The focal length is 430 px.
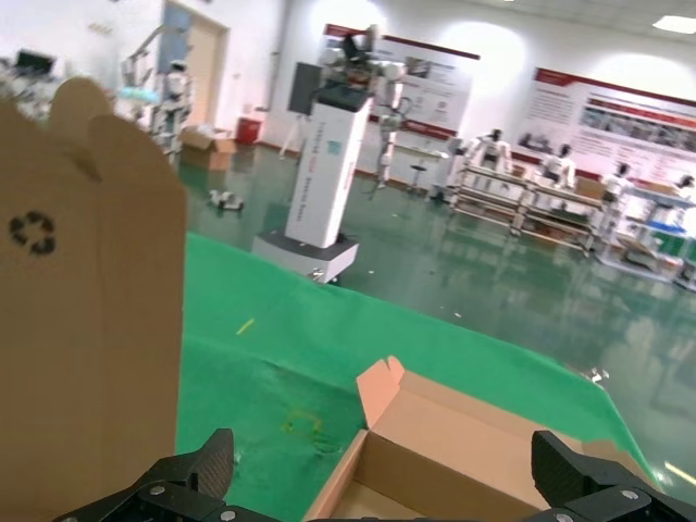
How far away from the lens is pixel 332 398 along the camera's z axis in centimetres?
50.2

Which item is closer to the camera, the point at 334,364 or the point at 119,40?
the point at 334,364

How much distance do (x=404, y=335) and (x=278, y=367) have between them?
251 mm

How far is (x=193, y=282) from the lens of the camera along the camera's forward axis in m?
0.69

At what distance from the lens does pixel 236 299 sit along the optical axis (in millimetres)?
673

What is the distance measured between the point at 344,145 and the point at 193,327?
1.94 meters

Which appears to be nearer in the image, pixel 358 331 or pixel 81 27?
pixel 358 331

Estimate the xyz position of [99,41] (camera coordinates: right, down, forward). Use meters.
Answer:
(-2.993, -2.646, 5.024)

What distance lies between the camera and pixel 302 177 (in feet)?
8.10

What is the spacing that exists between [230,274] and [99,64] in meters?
5.71

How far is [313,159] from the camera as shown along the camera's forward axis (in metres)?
2.42

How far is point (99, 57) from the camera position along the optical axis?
5064mm

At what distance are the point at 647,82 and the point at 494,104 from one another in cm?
189.4

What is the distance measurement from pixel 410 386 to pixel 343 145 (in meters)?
1.97

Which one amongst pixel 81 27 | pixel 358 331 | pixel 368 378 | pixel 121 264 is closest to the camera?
pixel 121 264

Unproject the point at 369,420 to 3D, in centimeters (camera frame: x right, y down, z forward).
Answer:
(1.8, 15.1, 40.9)

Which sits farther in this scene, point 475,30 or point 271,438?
point 475,30

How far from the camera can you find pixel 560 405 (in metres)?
0.62

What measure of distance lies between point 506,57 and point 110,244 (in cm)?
671.8

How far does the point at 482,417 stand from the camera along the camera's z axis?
1.752 feet

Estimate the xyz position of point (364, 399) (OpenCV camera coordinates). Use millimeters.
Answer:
(14, 135, 423)

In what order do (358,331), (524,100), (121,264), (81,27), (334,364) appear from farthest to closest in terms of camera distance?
(524,100)
(81,27)
(358,331)
(334,364)
(121,264)

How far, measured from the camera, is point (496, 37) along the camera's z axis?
583.3cm
